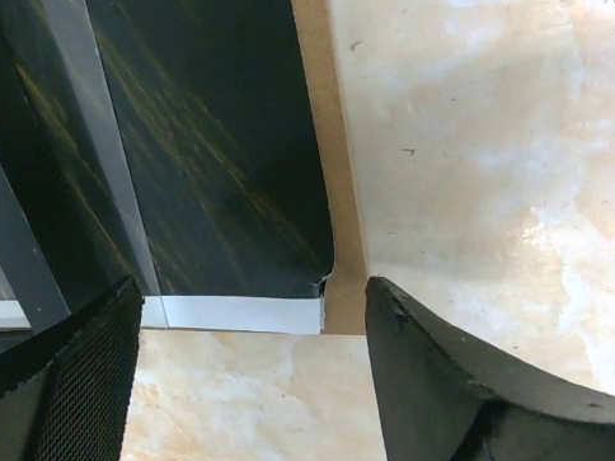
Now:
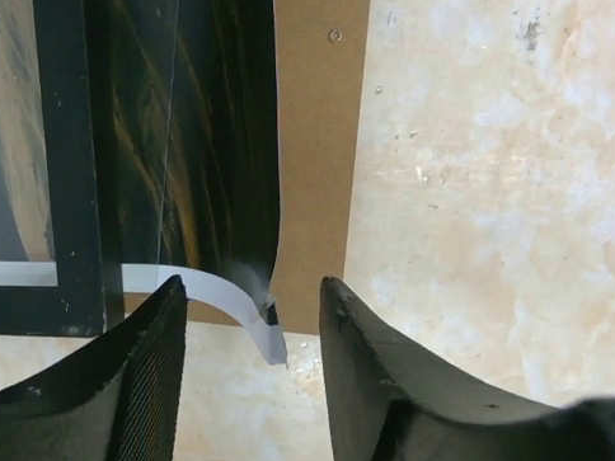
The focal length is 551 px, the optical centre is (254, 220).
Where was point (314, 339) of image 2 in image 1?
[287, 337]
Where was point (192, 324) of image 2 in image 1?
[152, 328]
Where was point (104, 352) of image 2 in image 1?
on the gripper
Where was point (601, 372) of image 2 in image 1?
out of view
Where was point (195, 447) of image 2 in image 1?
[192, 450]
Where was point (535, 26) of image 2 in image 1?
out of view
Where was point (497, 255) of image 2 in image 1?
[524, 209]
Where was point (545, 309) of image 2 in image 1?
out of view
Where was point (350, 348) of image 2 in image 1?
on the gripper
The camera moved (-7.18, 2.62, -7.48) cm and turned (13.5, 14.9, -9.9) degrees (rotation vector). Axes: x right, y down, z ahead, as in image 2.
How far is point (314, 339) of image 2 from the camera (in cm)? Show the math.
Match in image 1: (287, 337)
Lens distortion: small
Without the rotation = (287, 337) rotated by (-13.5, -14.9, 9.9) degrees = (103, 479)
Shift in x = 103 - 314 = -211 px
Pixels from centre = 103 - 254 = -151 px
Depth = (focal length * move right - pixels from centre * move ahead) / shift = (551 * (-7.18) - (-151) * (-7.48)) / (-211) = (-3956.18 - 1129.48) / (-211) = -5085.66 / (-211) = 24.1 cm
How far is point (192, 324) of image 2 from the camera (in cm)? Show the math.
Match in image 1: (152, 328)
Lens distortion: small
Without the rotation = (152, 328) rotated by (-13.5, -14.9, 9.9) degrees = (-56, 453)
Shift in x = -56 - 192 = -248 px
Pixels from centre = -56 - 254 = -310 px
Depth = (focal length * move right - pixels from centre * move ahead) / shift = (551 * (-7.18) - (-310) * (-7.48)) / (-248) = (-3956.18 - 2318.8) / (-248) = -6274.98 / (-248) = 25.3 cm
